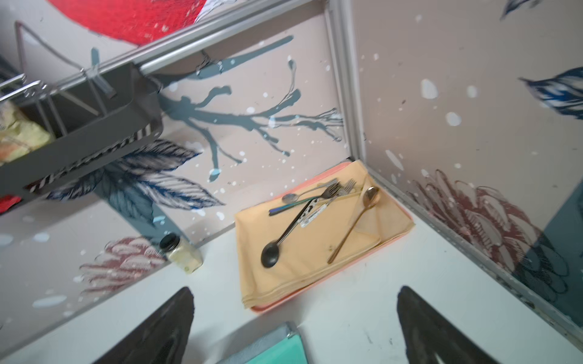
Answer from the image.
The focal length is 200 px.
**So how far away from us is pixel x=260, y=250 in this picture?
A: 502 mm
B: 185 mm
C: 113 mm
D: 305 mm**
A

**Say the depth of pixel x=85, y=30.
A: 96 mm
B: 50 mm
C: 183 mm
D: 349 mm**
D

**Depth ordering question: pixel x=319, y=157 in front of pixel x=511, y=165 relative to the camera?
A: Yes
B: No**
B

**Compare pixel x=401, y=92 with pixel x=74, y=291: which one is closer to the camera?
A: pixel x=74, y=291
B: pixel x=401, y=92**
B

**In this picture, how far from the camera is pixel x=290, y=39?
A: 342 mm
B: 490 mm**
B

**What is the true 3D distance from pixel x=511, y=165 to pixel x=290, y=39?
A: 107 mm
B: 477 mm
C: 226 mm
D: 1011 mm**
B

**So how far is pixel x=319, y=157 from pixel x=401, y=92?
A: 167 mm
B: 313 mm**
B

